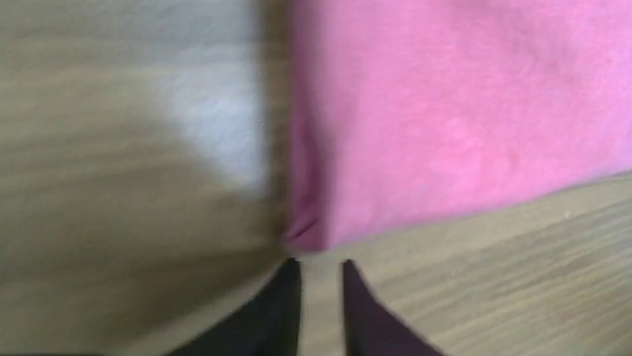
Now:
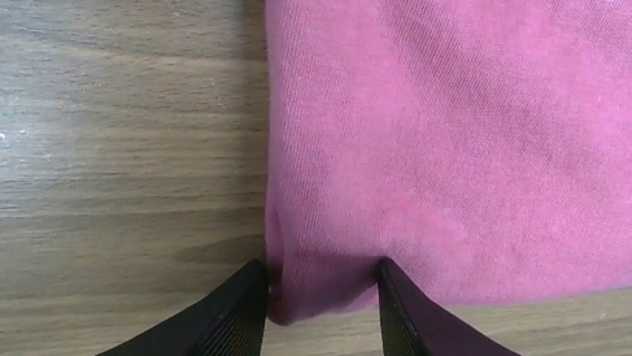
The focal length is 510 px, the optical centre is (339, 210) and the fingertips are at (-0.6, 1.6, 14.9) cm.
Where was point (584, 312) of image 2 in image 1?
[554, 213]
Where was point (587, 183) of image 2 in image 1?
[566, 78]
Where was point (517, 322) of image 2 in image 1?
[505, 231]
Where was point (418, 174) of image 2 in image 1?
[431, 85]
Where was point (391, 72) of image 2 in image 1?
out of view
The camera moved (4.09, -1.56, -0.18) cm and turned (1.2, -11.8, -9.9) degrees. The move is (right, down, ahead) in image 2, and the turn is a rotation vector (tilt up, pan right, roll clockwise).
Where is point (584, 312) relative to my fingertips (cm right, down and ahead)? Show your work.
Match in image 1: (554, 213)
Lens distortion: small
Corrected for the turn = (554, 213) rotated by (-1.2, 11.8, 9.9) degrees = (686, 276)
Disparity in x = 686 - 584 = 102 px
Pixels from centre = 686 - 339 = 347 px
Depth = (focal length · move right - pixels from centre · move ahead) / disparity = (510 · 4.09 - 347 · (-0.18)) / 102 = (2085.9 - (-62.46)) / 102 = 2148.36 / 102 = 21.1 cm
Right of the camera = (x - centre x) · depth / focal length = (584 - 339) · 21.1 / 510 = 10.1 cm
Down from the camera = (y - centre y) · depth / focal length = (312 - 210) · 21.1 / 510 = 4.2 cm
From the fingertips = (right, down, depth) - fingertips = (10.1, 4.2, 21.1) - (-0.6, 1.6, 14.9) = (10.7, 2.6, 6.2) cm
Between the fingers? no
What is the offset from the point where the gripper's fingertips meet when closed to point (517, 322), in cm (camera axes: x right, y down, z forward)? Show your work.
Match in image 1: (505, 231)
Lens distortion: small
Corrected for the turn = (505, 231) rotated by (-1.2, 11.8, 9.9) degrees = (623, 285)
Disparity in x = 623 - 517 = 106 px
Pixels from centre = 623 - 339 = 284 px
Depth = (focal length · move right - pixels from centre · move ahead) / disparity = (510 · 4.09 - 284 · (-0.18)) / 106 = (2085.9 - (-51.12)) / 106 = 2137.02 / 106 = 20.2 cm
Right of the camera = (x - centre x) · depth / focal length = (517 - 339) · 20.2 / 510 = 7.1 cm
Down from the camera = (y - centre y) · depth / focal length = (322 - 210) · 20.2 / 510 = 4.4 cm
From the fingertips = (right, down, depth) - fingertips = (7.1, 4.4, 20.2) - (-0.6, 1.6, 14.9) = (7.7, 2.8, 5.3) cm
Between the fingers? no
